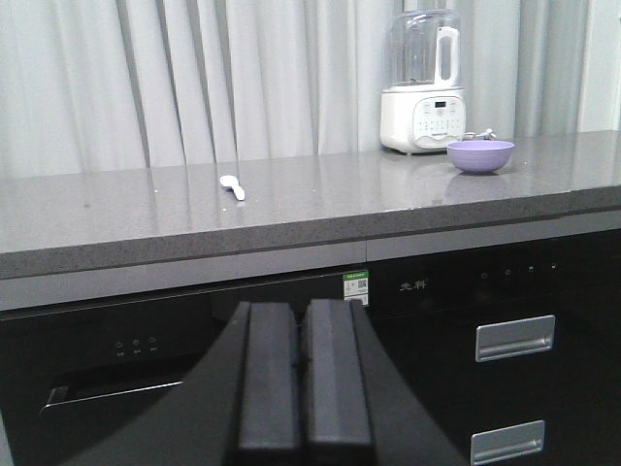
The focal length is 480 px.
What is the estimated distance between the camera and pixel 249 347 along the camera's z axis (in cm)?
9.5

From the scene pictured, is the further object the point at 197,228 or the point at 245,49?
the point at 245,49

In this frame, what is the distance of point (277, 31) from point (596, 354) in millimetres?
1058

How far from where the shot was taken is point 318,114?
1365mm

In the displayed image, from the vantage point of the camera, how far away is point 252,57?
1282 mm

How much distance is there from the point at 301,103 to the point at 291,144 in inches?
4.58

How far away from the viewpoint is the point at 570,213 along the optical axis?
0.862m

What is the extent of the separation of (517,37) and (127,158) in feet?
3.814

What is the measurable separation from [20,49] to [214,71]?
1.524 feet

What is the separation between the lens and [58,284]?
2.329 ft

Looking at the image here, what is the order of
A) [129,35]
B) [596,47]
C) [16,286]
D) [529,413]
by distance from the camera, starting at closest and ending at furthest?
1. [16,286]
2. [529,413]
3. [129,35]
4. [596,47]

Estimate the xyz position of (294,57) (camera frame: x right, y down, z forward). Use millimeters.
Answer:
(-15, -417, 1299)

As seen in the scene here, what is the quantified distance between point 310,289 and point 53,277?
0.385 m

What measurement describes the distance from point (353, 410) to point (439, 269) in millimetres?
805

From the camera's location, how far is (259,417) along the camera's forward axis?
0.077m

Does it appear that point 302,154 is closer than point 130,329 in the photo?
No

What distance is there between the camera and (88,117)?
4.152ft

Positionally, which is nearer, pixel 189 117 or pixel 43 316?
pixel 43 316

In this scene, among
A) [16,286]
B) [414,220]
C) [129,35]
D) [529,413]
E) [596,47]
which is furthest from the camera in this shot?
[596,47]

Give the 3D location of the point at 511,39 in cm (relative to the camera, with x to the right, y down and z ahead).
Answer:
(61.6, -50.5, 141.5)

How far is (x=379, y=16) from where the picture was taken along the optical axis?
51.87 inches

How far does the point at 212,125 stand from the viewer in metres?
1.310

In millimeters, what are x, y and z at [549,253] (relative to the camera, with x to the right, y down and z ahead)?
(454, 76, 885)
